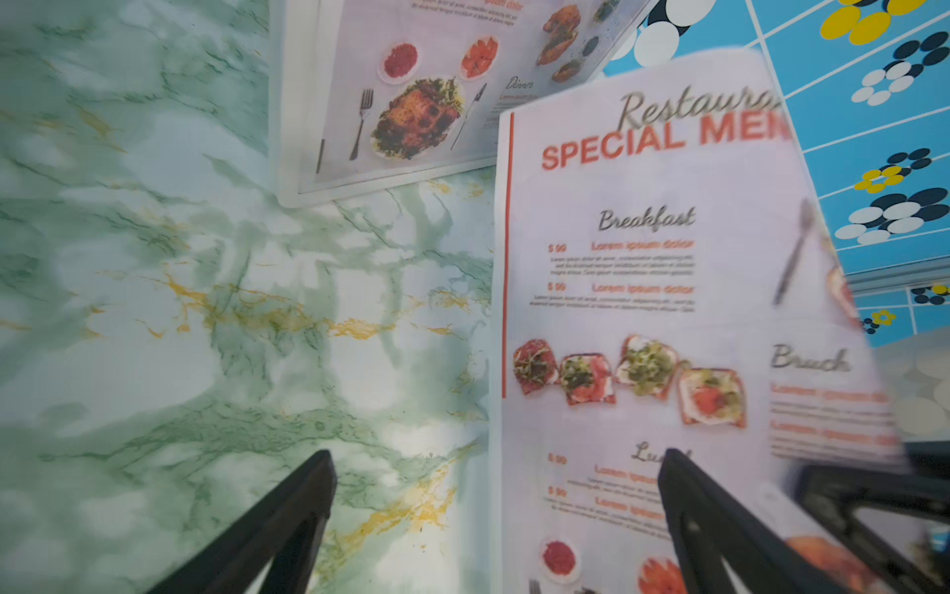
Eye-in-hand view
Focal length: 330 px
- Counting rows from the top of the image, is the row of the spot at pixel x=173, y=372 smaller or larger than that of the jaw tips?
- Smaller.
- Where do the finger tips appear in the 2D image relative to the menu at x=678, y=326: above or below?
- Below.
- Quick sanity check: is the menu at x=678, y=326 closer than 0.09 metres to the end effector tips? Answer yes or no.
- No.
